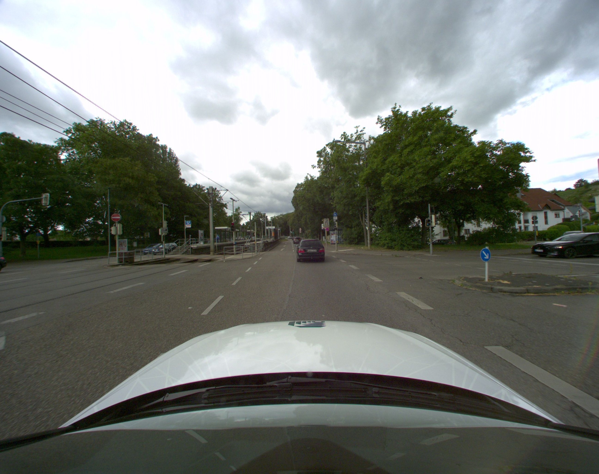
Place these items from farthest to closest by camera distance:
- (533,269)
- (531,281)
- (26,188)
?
(26,188) > (533,269) > (531,281)

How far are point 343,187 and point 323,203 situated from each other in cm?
1452

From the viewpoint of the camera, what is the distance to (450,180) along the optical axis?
1655 cm

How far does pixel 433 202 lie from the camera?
18405 millimetres

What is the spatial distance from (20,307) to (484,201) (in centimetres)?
2449

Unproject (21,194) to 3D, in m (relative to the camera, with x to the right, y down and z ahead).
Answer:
(-32.42, -4.61, 25.79)

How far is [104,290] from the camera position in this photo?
6.69 m

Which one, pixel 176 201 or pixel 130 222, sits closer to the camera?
pixel 130 222

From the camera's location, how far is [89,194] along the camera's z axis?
34.5 m

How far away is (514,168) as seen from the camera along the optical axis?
1535cm

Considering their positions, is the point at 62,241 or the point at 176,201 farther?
the point at 62,241

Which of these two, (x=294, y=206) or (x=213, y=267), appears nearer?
(x=213, y=267)

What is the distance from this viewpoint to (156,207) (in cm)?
4326

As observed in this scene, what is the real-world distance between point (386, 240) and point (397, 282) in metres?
15.1

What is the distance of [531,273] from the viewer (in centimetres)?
763

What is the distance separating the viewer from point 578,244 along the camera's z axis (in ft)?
42.6

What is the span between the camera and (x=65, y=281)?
8697 millimetres

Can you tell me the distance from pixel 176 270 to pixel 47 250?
47.1 meters

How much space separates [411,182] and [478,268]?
8.80 m

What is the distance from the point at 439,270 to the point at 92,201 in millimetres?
47375

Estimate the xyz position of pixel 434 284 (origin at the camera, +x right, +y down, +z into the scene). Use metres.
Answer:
(4.05, 1.49, 6.96)

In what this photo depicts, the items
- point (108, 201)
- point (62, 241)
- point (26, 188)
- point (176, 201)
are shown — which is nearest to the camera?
point (26, 188)

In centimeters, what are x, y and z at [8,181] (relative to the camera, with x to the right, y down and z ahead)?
(-3475, -632, 2639)
